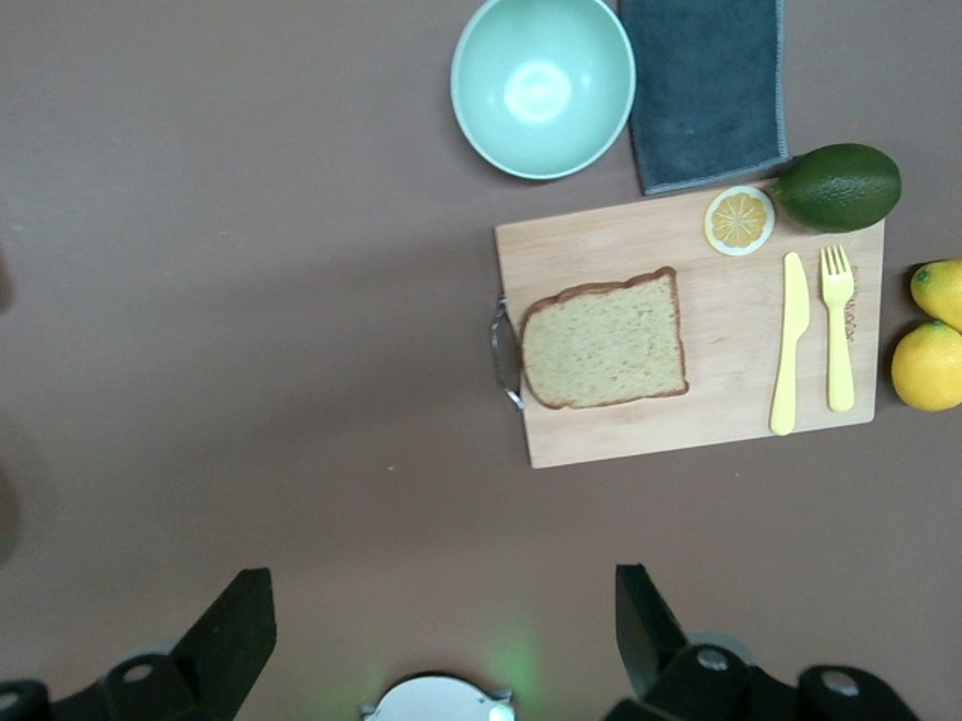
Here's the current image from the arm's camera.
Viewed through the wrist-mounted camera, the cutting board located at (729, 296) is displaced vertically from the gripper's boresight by 3.0 inches up.
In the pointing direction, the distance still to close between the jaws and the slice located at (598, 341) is 14.0 inches.
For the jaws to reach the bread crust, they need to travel 4.2 inches to the right, 3.3 inches up and 13.8 inches forward.
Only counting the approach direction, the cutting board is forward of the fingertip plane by 14.0 inches.
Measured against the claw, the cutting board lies right.
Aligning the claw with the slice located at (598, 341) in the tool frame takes 4.5 inches to the right and 1.5 inches up.
